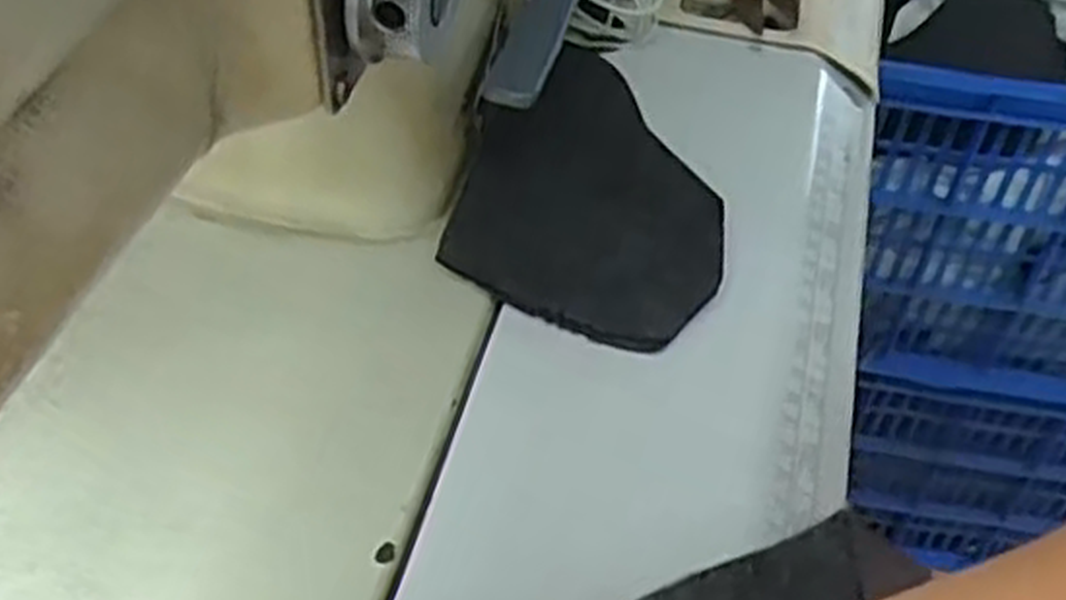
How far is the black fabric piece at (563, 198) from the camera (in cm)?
41.8
